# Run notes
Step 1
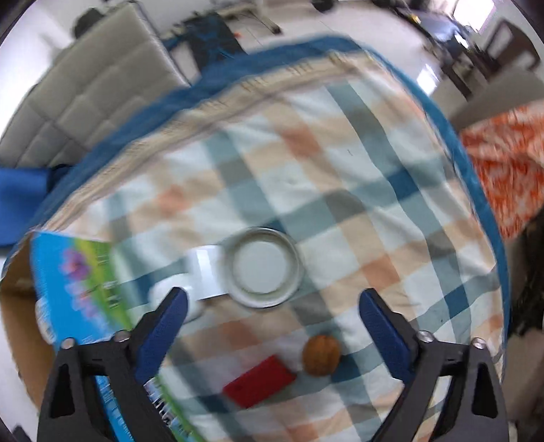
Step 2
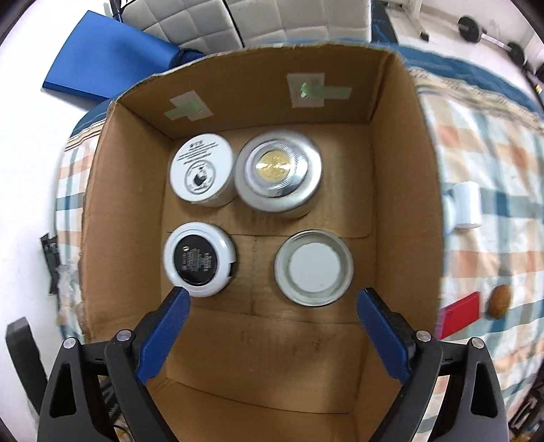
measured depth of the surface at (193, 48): 60.5 cm
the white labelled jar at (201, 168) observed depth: 19.6 cm
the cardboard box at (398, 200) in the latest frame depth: 14.1 cm
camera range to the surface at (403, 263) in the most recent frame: 13.0 cm
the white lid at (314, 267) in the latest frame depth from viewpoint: 18.4 cm
